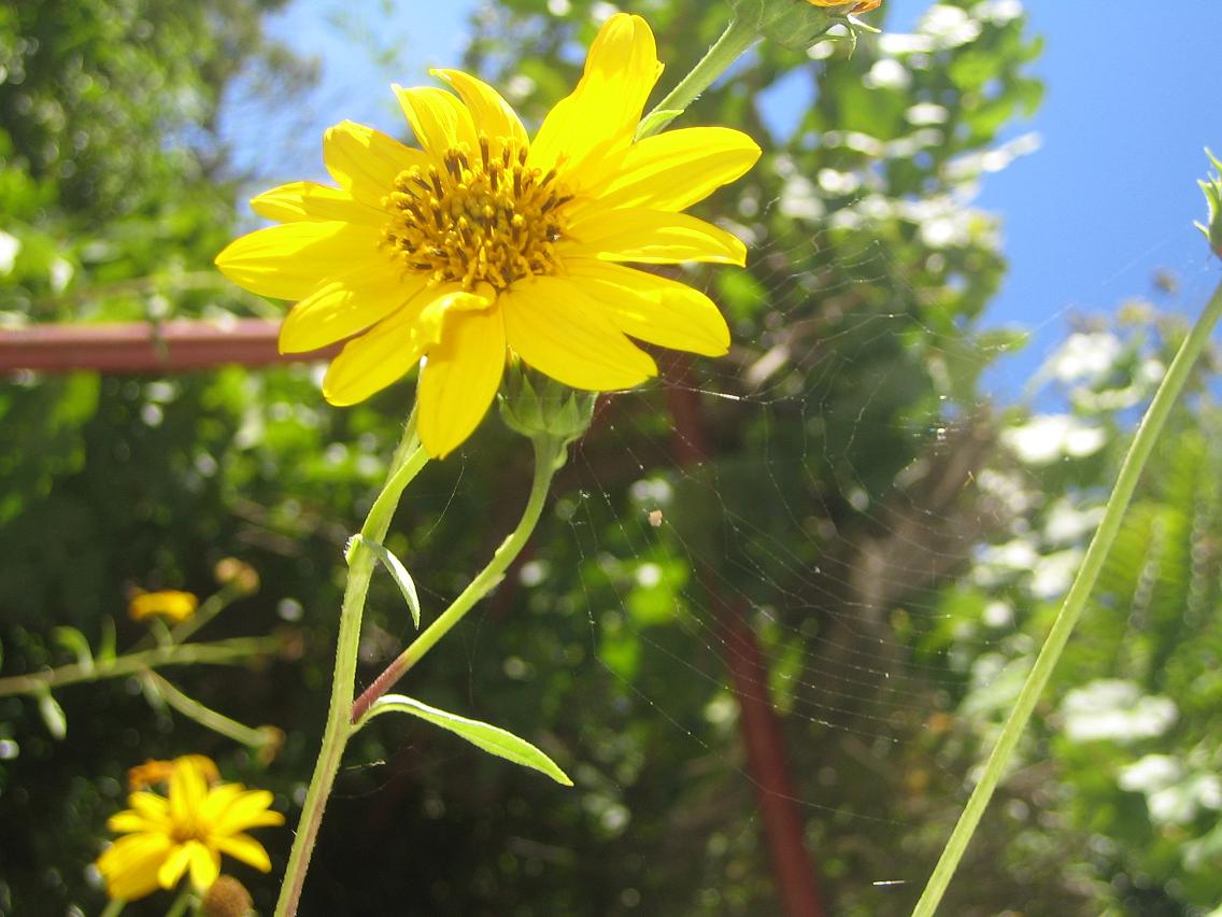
| width (the flower center disc seen at (x=478, y=217)) | 2 centimetres |
| the yellow daisy flower seen at (x=499, y=241) vs the green foliage seen at (x=474, y=734) bigger | the yellow daisy flower |
| approx. length of the green stem seen at (x=479, y=583) | 4 centimetres |
